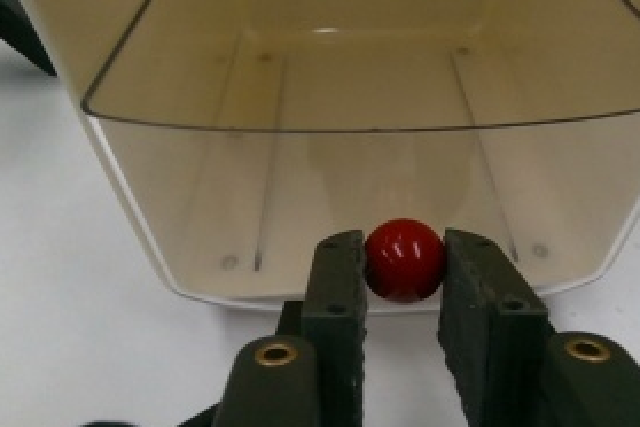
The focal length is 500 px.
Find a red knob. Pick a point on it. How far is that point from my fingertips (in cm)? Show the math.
Where the fingertips would meet: pixel (400, 274), depth ~ 11.2 cm
Red knob: pixel (404, 260), depth ~ 9.9 cm
Ahead = object depth - fingertip depth = 9.9 - 11.2 = -1.3 cm
Right of the fingertips ~ 0.0 cm
Down from the fingertips ~ -0.4 cm
Straight-line distance = sqrt(ahead**2 + right**2 + down**2) = sqrt((-1.3)**2 + 0.0**2 + (-0.4)**2) = 1.4 cm
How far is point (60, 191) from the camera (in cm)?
19.9
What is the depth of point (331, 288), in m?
0.080
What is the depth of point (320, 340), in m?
0.073
